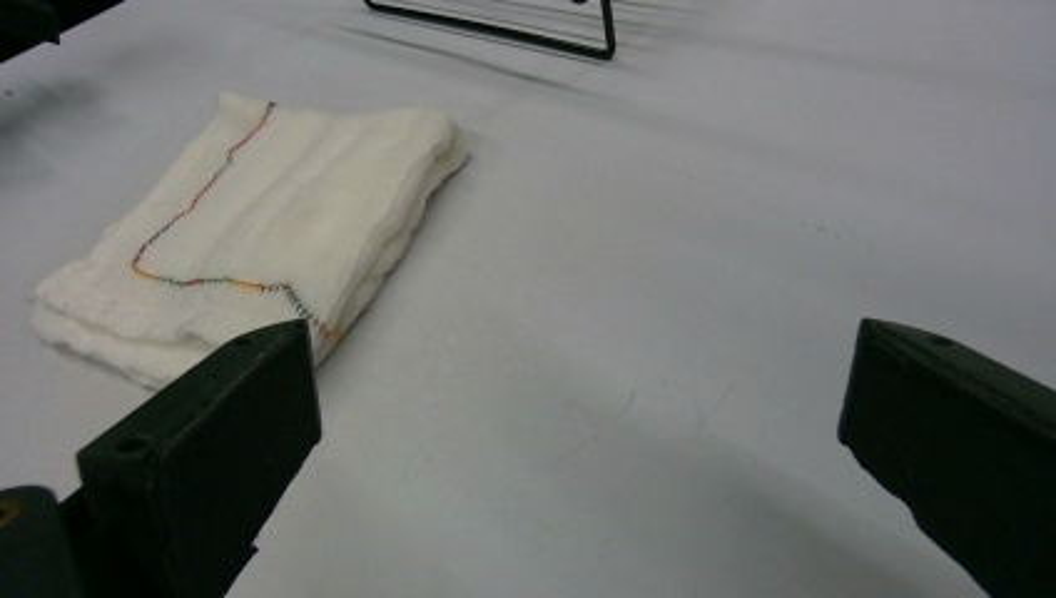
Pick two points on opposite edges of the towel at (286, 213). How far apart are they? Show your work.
Actual span: about 13.9 cm
Edge pixels: (129, 375), (387, 109)
Apparent span = sqrt((387 - 129)^2 + (375 - 109)^2) = 371 px
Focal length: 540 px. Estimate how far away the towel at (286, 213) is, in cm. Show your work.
Distance from the camera = focal length * actual span / apparent span = 540 * 13.9 / 371 = 20.2 cm
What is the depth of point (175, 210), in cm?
22.9
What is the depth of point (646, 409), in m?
0.14
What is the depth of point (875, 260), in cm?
15.5
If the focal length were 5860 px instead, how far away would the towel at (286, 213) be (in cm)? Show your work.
Distance from the camera = focal length * actual span / apparent span = 5860 * 13.9 / 371 = 219.6 cm
